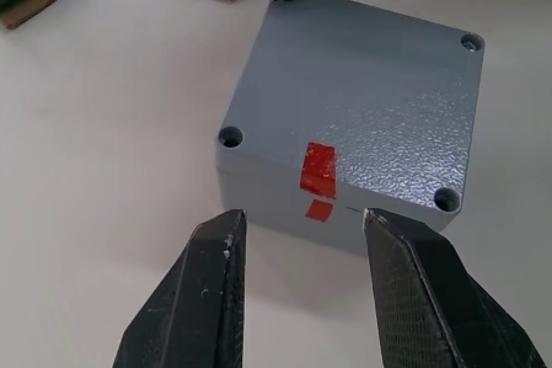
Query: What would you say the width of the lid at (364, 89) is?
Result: About 7.6cm.
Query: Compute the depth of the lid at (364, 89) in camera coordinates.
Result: About 16.1cm.
